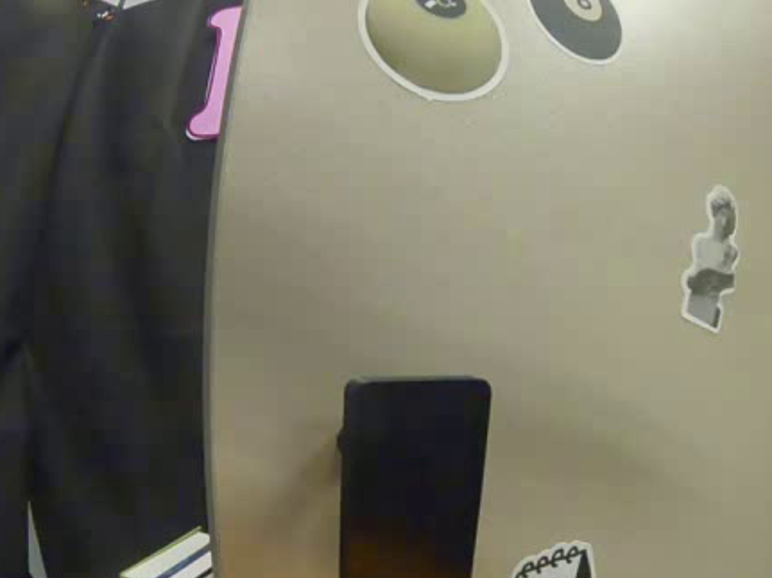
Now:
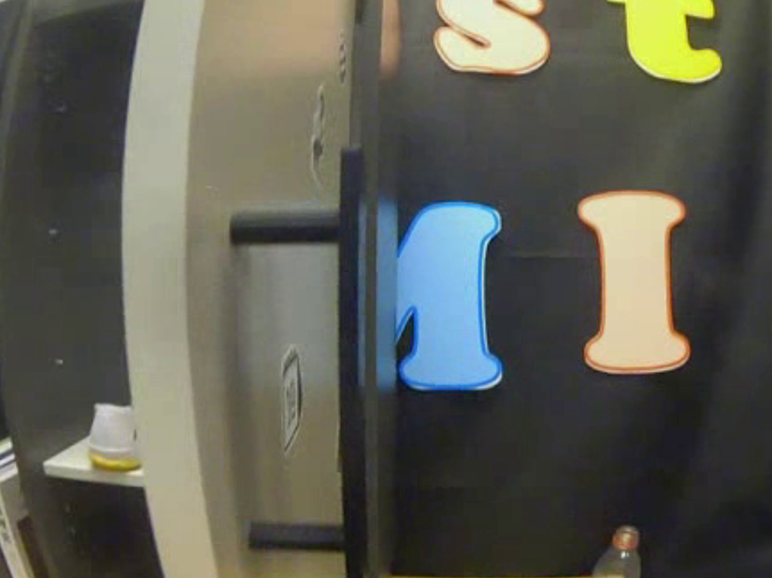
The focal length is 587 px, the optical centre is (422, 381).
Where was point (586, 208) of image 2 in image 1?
out of view
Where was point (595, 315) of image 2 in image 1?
out of view
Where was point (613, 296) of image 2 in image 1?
out of view
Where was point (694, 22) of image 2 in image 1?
out of view
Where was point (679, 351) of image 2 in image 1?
out of view
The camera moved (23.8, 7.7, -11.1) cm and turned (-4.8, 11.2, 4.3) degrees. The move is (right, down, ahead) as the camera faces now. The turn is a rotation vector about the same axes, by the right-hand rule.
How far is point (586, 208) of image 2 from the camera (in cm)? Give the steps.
In image 1: out of view, so can't triangulate
Depth by eye ≈ 78.0 cm
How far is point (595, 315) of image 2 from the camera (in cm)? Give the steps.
In image 1: out of view, so can't triangulate
Depth by eye ≈ 80.9 cm
